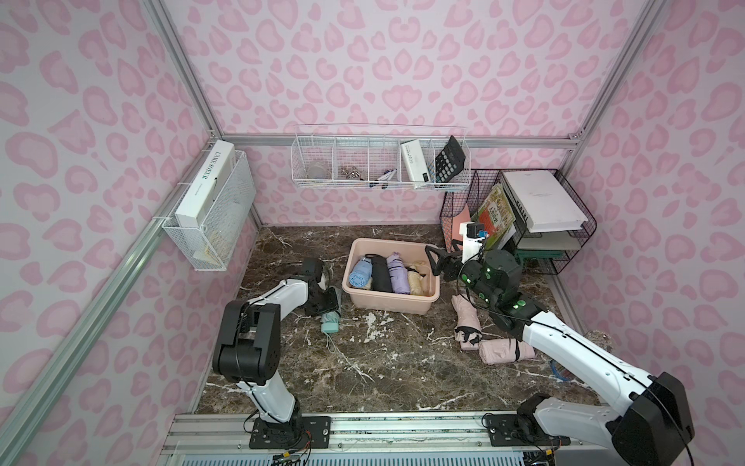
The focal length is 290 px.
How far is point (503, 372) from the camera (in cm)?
84.7
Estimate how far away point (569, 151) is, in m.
0.995
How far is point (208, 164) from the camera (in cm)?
74.1
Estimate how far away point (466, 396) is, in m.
0.806
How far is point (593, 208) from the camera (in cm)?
94.8
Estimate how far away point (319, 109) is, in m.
0.914
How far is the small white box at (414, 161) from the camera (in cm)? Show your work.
Real size ≈ 13.1 cm
Endpoints: (409, 141), (420, 181)
Apparent size = √((420 - 409)² + (181 - 141)²) = 41 px
Depth = focal length × real size / apparent size = 290 × 13.1 / 41 = 92.7 cm
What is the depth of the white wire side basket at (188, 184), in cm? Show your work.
Real size ≈ 24.8 cm
Endpoints: (162, 224), (213, 143)
Apparent size = √((213 - 162)² + (224 - 143)²) = 96 px
Depth = focal length × real size / apparent size = 290 × 24.8 / 96 = 74.9 cm
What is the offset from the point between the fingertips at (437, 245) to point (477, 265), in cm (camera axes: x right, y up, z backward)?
7.4, -4.7, 9.5
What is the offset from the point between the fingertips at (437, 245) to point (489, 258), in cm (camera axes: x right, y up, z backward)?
7.0, -2.7, 17.9
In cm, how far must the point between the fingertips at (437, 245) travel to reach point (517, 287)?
22.7
